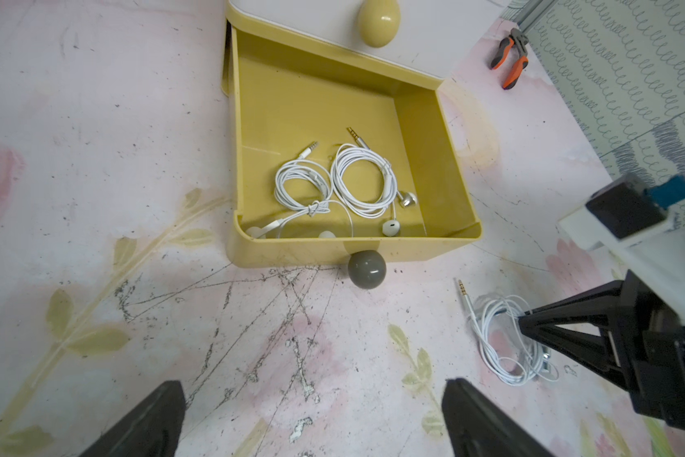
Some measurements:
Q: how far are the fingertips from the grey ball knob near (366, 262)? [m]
Looks like 0.117 metres.

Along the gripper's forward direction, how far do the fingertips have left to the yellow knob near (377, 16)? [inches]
6.3 inches along the approach axis.

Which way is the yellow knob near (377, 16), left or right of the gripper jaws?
My answer: right.

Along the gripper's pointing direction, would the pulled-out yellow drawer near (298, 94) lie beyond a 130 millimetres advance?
Yes

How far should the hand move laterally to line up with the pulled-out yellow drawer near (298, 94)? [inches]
Roughly 0.6 inches to the left for the pulled-out yellow drawer near (298, 94).

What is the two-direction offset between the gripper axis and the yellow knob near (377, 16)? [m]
To center the yellow knob near (377, 16) on the tool axis, the gripper moves 0.042 metres to the right and 0.129 metres up.

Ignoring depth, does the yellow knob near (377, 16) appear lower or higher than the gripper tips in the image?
In the image, the yellow knob near (377, 16) appears higher than the gripper tips.

